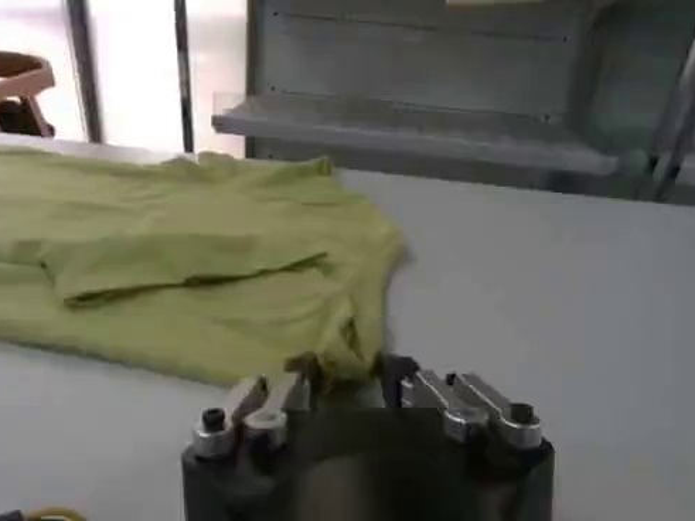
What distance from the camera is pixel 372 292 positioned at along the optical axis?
295 millimetres

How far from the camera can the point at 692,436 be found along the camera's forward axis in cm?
21.1

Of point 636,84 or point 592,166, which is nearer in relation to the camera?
point 592,166

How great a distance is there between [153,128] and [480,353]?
1758 mm

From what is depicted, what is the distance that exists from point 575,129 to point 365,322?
49.46 inches

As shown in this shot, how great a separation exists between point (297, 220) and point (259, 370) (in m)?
0.195

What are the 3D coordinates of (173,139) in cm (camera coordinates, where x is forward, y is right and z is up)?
(172.9, -64.5, 44.7)

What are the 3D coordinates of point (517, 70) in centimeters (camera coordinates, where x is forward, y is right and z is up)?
(129.8, 46.6, 52.2)

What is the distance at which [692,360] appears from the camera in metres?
0.265

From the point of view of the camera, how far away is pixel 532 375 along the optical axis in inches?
9.47

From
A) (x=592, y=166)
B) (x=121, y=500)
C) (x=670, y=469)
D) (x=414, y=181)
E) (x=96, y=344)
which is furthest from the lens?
(x=592, y=166)

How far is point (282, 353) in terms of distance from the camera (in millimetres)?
238

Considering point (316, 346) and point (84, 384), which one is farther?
point (316, 346)

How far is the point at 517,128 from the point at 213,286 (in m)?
1.102

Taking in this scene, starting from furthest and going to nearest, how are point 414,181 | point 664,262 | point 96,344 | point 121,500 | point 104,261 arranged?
point 414,181 → point 664,262 → point 104,261 → point 96,344 → point 121,500

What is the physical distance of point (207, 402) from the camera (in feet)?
0.672

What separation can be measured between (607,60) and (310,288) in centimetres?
128.5

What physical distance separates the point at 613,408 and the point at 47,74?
1804mm

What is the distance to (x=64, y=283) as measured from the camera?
0.890 ft

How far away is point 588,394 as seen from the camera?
232mm

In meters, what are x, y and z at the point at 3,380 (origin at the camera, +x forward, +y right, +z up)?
(0.205, -0.154, -0.053)

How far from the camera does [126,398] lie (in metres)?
0.201
